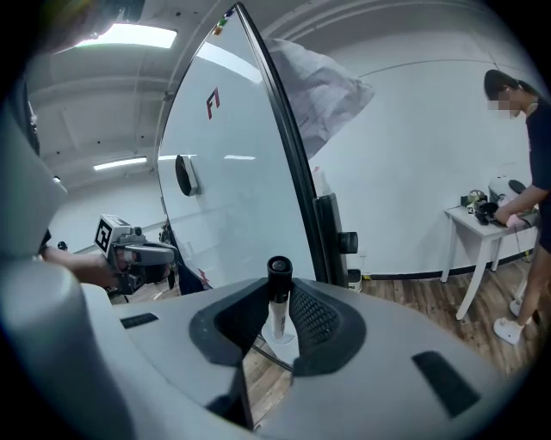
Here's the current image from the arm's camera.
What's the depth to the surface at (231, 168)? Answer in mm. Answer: Maybe 218 mm.
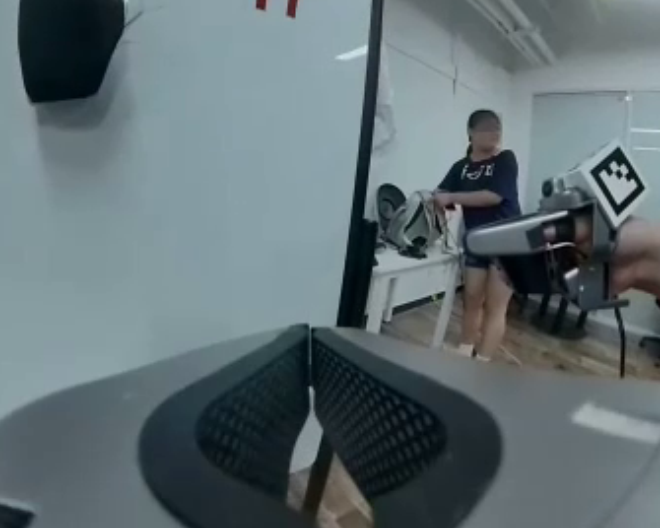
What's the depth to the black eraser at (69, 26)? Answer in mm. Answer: Maybe 115 mm.
